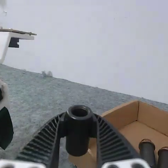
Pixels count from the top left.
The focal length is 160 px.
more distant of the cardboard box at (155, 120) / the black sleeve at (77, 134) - the cardboard box
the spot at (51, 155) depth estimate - 3.2 in
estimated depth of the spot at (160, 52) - 13.7 in
